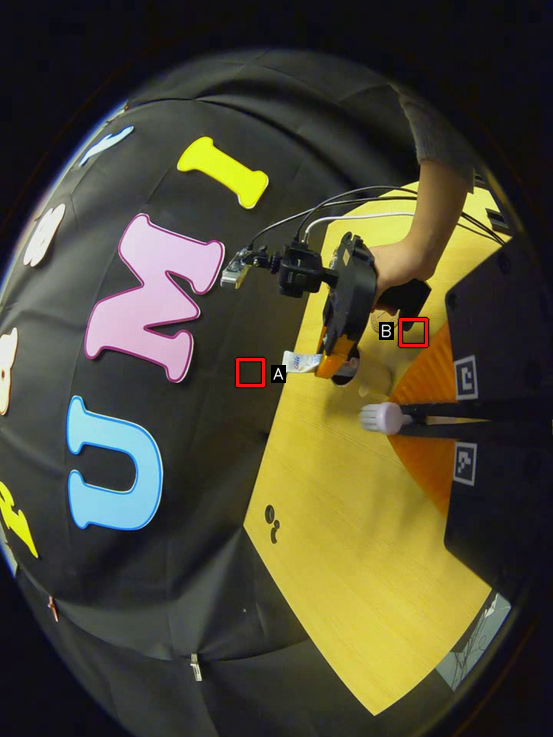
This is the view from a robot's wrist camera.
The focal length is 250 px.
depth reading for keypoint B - 375 millimeters
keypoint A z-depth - 658 millimeters
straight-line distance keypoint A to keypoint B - 462 millimeters
